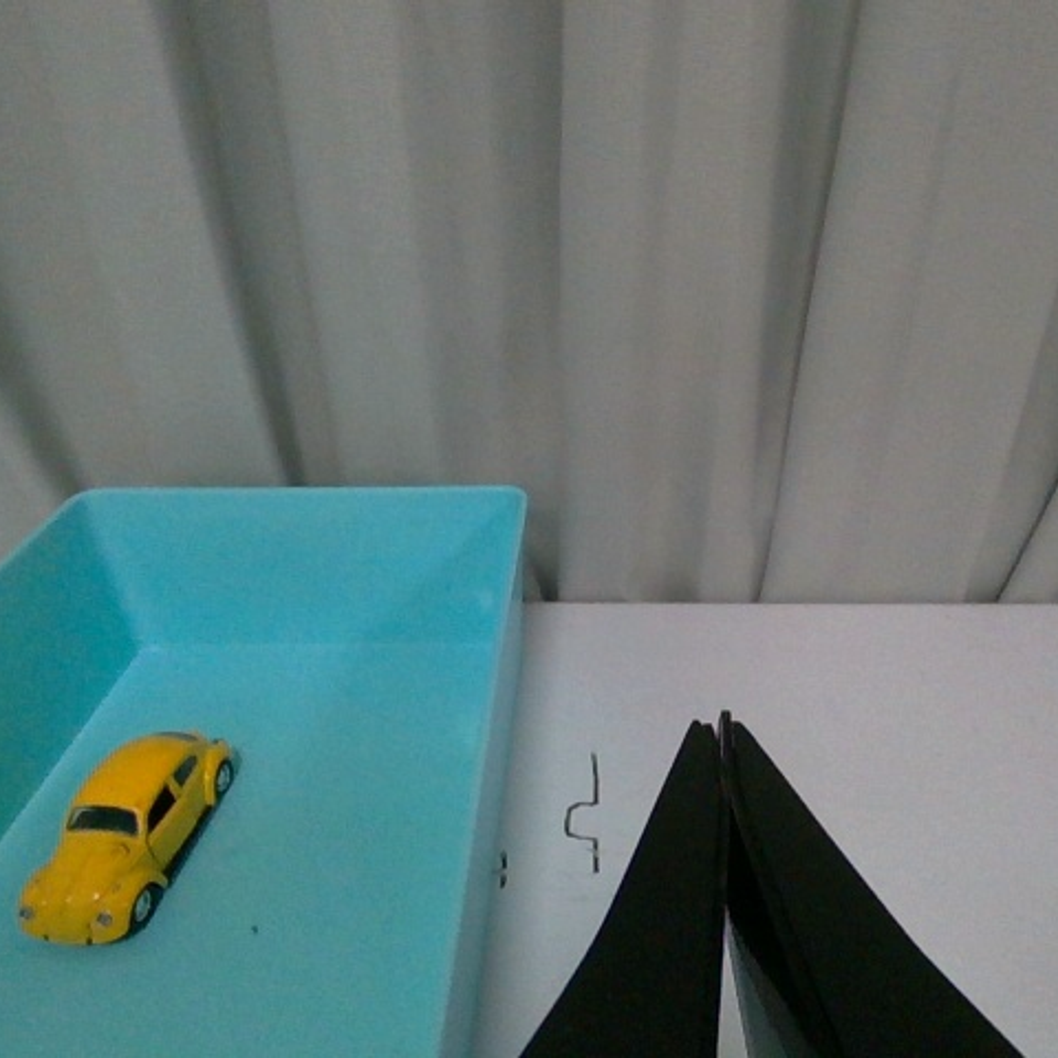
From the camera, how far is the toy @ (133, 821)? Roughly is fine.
0.36 m

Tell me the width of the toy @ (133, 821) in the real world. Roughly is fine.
0.05 m

